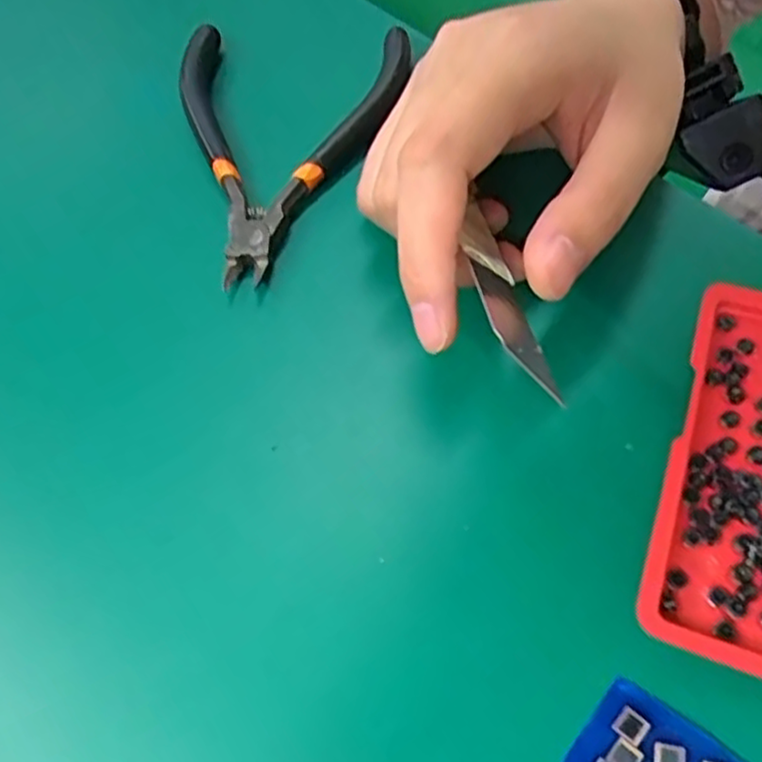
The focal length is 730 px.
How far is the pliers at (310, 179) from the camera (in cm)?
24.5
